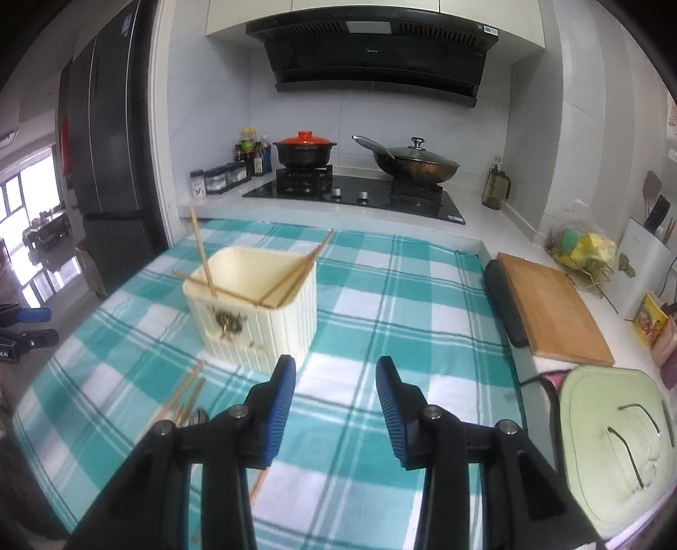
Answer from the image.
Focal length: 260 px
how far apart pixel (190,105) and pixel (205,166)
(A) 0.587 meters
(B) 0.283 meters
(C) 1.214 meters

(B)

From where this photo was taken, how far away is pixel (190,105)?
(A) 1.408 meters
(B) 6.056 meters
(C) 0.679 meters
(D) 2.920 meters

(C)

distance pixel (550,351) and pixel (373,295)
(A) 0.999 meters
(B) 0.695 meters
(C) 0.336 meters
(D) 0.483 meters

(C)

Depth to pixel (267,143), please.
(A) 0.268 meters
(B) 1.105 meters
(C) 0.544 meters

(B)

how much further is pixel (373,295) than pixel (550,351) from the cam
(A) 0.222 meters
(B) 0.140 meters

(A)

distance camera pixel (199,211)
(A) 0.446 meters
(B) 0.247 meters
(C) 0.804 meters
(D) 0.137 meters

(C)

